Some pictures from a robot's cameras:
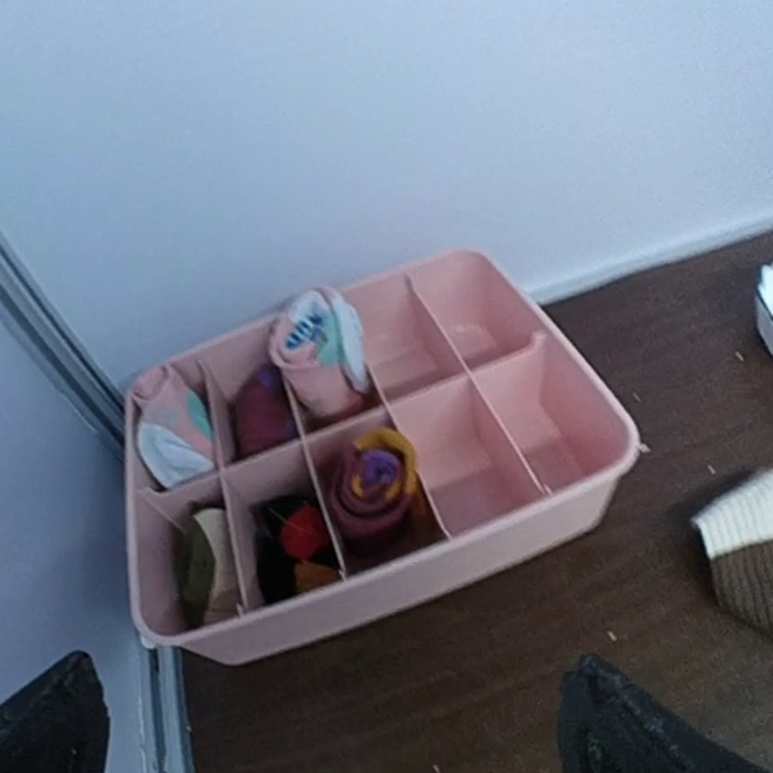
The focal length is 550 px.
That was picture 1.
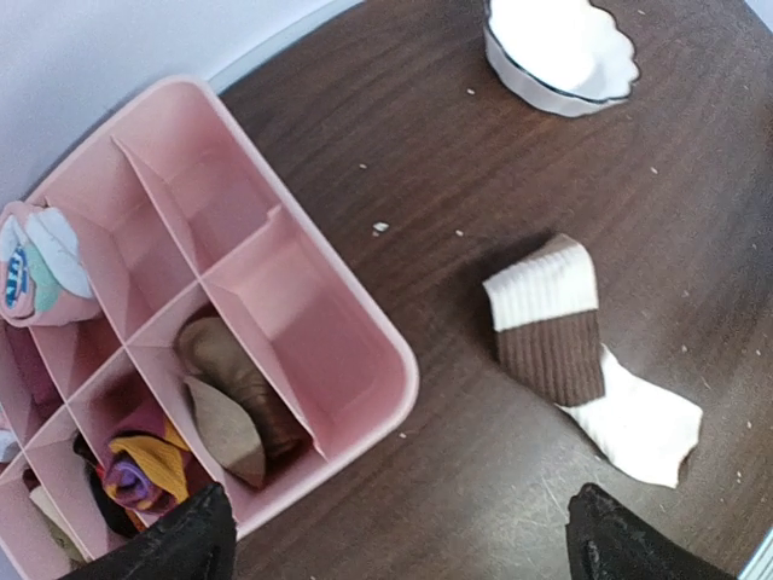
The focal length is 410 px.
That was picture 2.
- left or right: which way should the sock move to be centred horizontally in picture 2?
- Left
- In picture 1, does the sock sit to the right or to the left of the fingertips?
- Left
